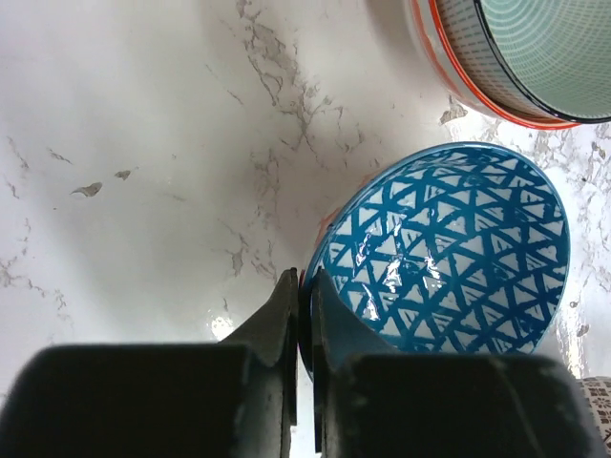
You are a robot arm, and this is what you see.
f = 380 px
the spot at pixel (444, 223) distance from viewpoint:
0.177 m
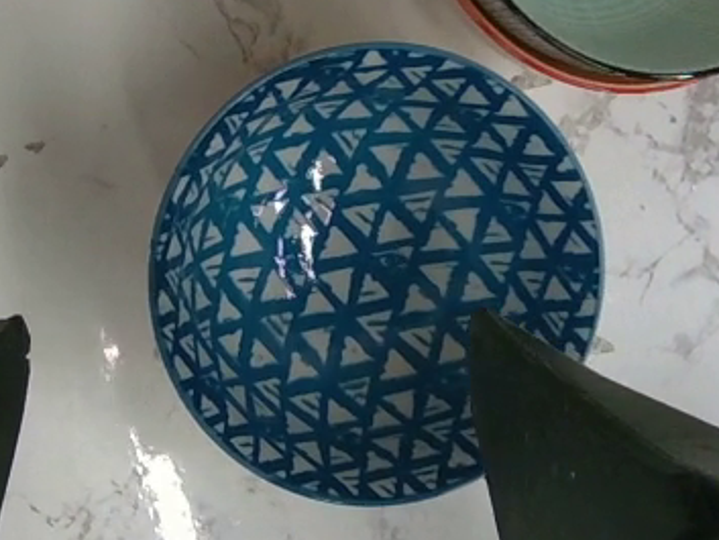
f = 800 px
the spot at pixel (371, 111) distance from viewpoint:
0.229 m
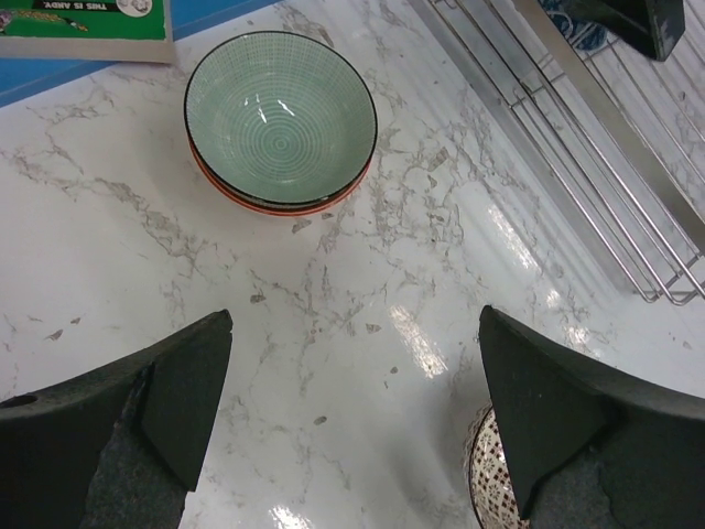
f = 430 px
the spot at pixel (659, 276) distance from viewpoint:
0.380 m
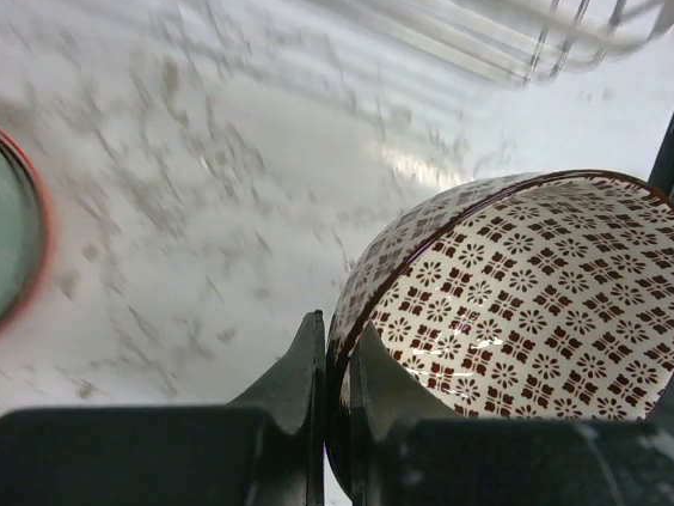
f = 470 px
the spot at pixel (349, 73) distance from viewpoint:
0.280 m
